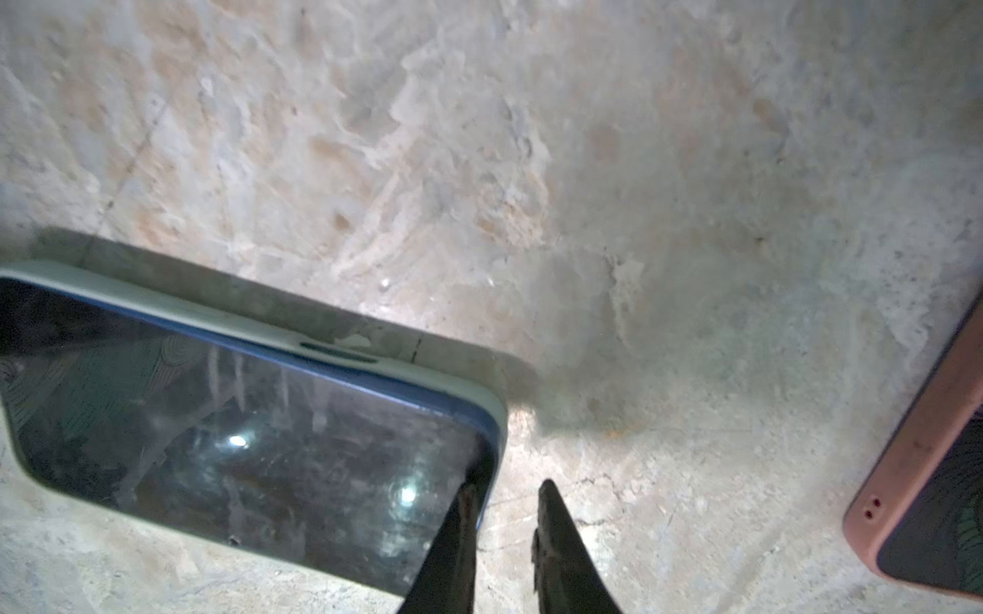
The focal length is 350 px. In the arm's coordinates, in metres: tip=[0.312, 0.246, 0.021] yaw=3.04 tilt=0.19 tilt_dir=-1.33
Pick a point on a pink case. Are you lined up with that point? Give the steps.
Pink case: at (915, 479)
Where the gripper would land: (505, 451)
Gap right in the picture: about 0.117 m
Gap up in the picture: about 0.002 m
Picture right, in the arm's axes = (cos(yaw), sin(yaw)) = (cos(3.04), sin(3.04)) = (-0.995, 0.101)
Picture up, in the arm's axes = (-sin(yaw), cos(yaw)) = (-0.101, -0.995)
Move = gap right * picture right + gap up * picture up = 0.117 * (-0.995, 0.101) + 0.002 * (-0.101, -0.995) = (-0.117, 0.010) m
Target = tip + move = (0.312, 0.246) + (-0.117, 0.010) = (0.195, 0.256) m
Distance to move = sqrt((-0.117)^2 + 0.010^2) = 0.117 m
Lined up (within 0.02 m)? 0.117 >= 0.02, so no
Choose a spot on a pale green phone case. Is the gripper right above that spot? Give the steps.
Pale green phone case: at (213, 313)
Where the gripper would land: (505, 451)
Gap right in the picture: about -0.083 m
Gap up in the picture: about 0.045 m
Picture right, in the arm's axes = (cos(yaw), sin(yaw)) = (cos(3.04), sin(3.04)) = (-0.995, 0.101)
Picture up, in the arm's axes = (-sin(yaw), cos(yaw)) = (-0.101, -0.995)
Move = gap right * picture right + gap up * picture up = -0.083 * (-0.995, 0.101) + 0.045 * (-0.101, -0.995) = (0.078, -0.053) m
Target = tip + move = (0.312, 0.246) + (0.078, -0.053) = (0.390, 0.193) m
Distance to move = sqrt(0.078^2 + (-0.053)^2) = 0.094 m
Lined up (within 0.02 m)? 0.094 >= 0.02, so no
